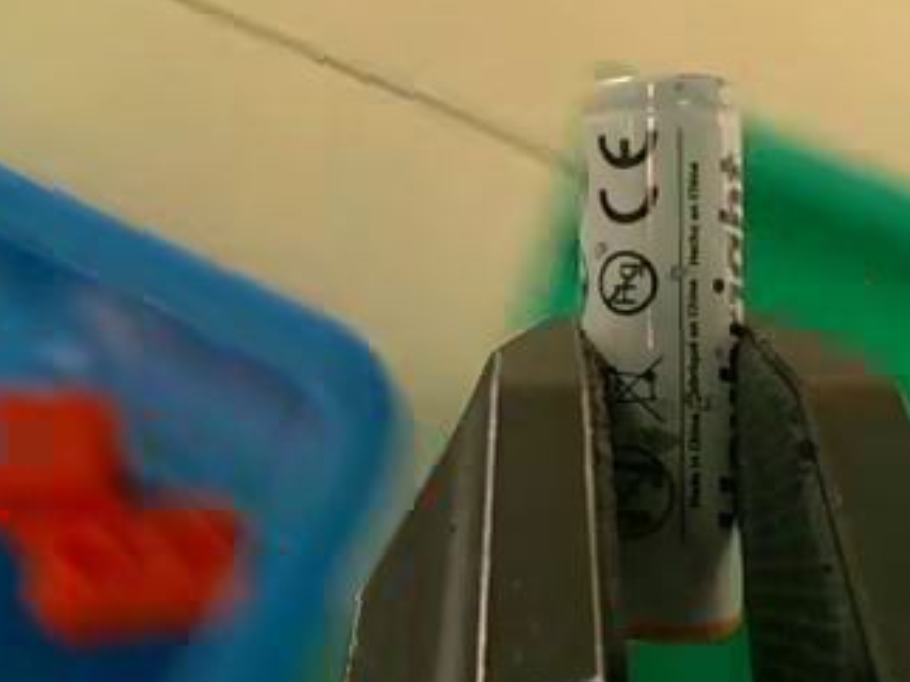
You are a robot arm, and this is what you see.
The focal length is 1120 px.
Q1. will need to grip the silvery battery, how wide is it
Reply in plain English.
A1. To fit around the silvery battery, the fingers should spread 1.0 cm.

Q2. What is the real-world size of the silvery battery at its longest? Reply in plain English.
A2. At full length, the silvery battery measures close to 4.4 cm.

